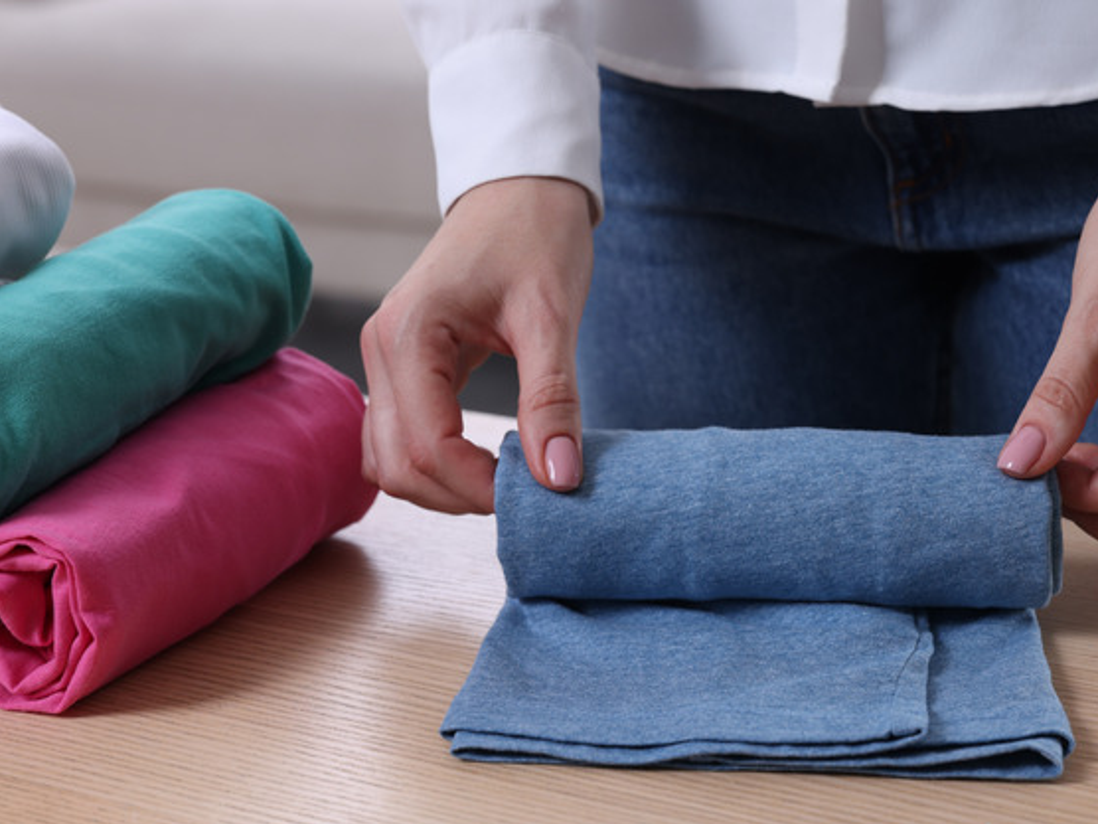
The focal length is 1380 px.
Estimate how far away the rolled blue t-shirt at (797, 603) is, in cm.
55.8
